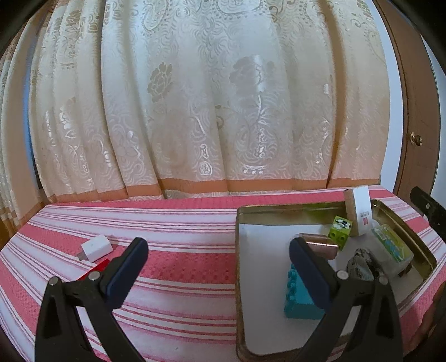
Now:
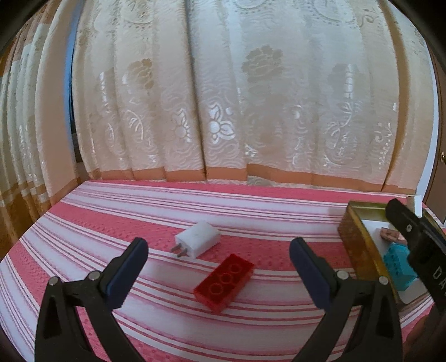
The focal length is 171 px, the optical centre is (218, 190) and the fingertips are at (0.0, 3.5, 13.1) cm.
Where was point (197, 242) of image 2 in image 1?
[91, 250]
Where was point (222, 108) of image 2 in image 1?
[124, 134]
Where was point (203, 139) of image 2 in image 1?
[117, 162]
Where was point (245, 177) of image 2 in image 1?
[159, 192]
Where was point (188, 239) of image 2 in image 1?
[86, 247]
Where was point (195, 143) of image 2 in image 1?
[112, 167]
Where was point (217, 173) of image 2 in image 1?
[134, 191]
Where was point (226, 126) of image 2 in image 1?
[130, 148]
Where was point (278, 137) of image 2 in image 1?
[180, 150]
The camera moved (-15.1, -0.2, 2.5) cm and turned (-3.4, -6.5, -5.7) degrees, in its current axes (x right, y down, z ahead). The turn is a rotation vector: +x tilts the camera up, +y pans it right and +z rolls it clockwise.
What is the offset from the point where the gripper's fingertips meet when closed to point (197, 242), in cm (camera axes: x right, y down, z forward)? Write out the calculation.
Match in image 1: (91, 250)
Lens distortion: too large to triangulate
Estimated depth ~ 19.5 cm
Right of the camera ~ -2.5 cm
Down from the camera ~ 6.2 cm
Offset = (right, down, depth) - fingertips = (-2.5, 6.2, 19.5) - (0.0, 3.5, 13.1) = (-2.5, 2.7, 6.4) cm
If I closed now, would that point be between the fingertips? no
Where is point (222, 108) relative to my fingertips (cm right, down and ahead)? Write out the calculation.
Match in image 1: (124, 134)
Lens distortion: too large to triangulate
Estimated depth ~ 28.4 cm
Right of the camera ~ 0.8 cm
Down from the camera ~ -14.8 cm
Offset = (right, down, depth) - fingertips = (0.8, -14.8, 28.4) - (0.0, 3.5, 13.1) = (0.8, -18.3, 15.3) cm
If I closed now, would that point be between the fingertips? no
